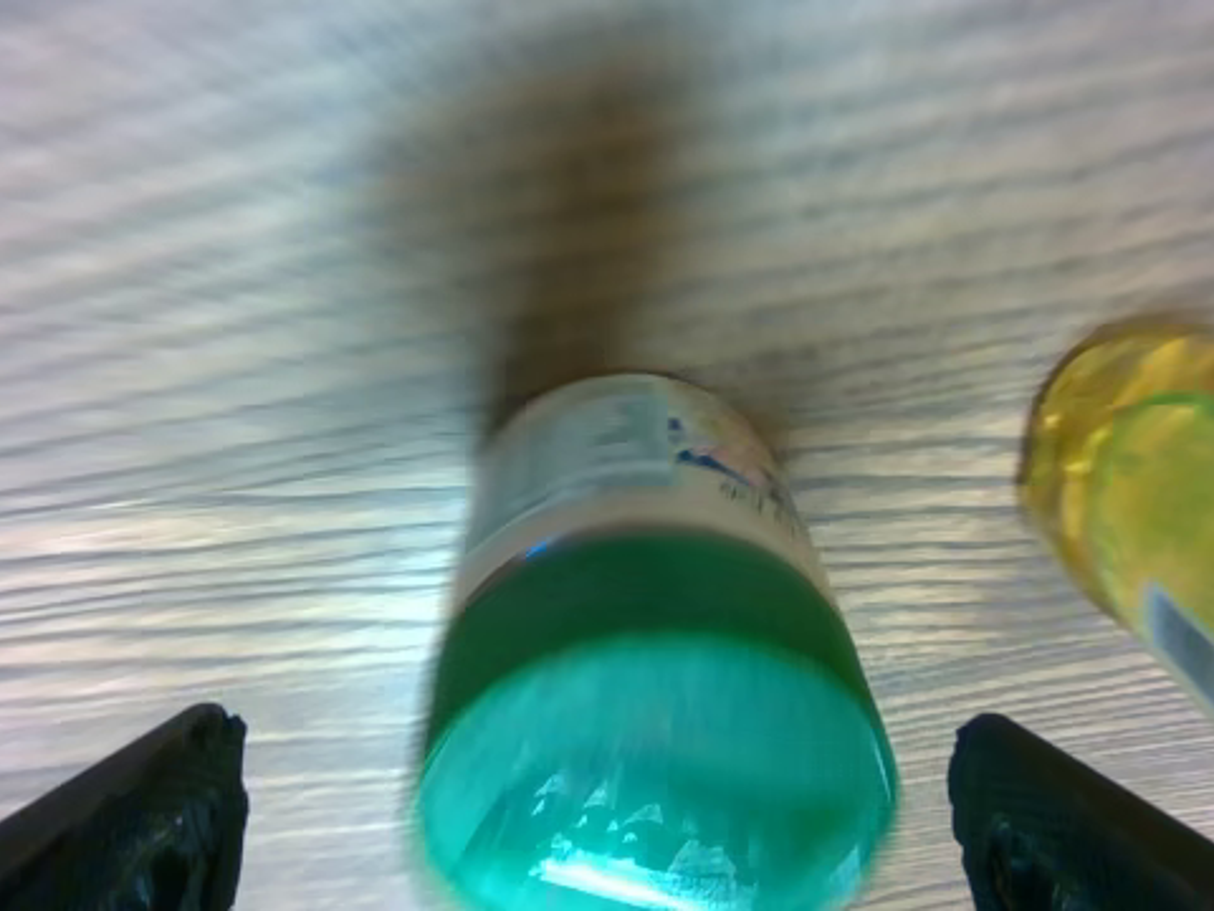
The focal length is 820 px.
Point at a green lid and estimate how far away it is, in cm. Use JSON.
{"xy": [658, 773], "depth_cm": 9.9}
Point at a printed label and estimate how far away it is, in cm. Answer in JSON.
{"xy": [623, 454], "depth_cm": 13.2}
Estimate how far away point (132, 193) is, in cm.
14.8
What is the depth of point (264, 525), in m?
0.181
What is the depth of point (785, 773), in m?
0.101
